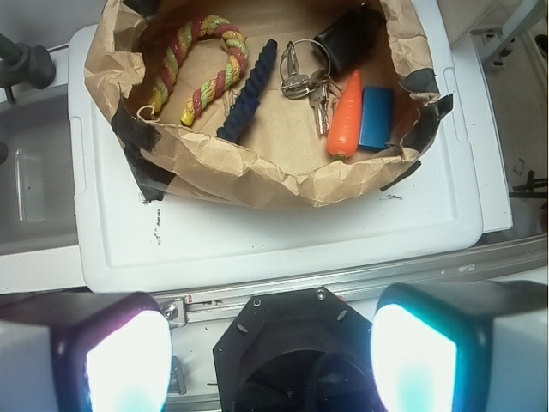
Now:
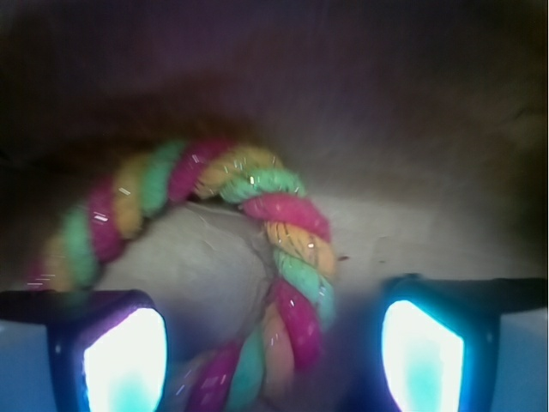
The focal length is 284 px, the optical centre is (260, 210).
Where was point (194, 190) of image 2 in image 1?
[199, 35]
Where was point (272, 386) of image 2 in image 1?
[234, 73]
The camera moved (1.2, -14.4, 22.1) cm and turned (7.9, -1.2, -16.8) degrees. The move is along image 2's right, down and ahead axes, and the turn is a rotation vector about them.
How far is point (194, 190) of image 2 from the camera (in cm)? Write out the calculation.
Match in image 1: (199, 35)
Lens distortion: too large to triangulate
Depth by eye ≈ 8.5 cm
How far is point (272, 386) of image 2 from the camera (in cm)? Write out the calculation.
Match in image 1: (234, 73)
Lens distortion: too large to triangulate
Depth by eye ≈ 7.2 cm
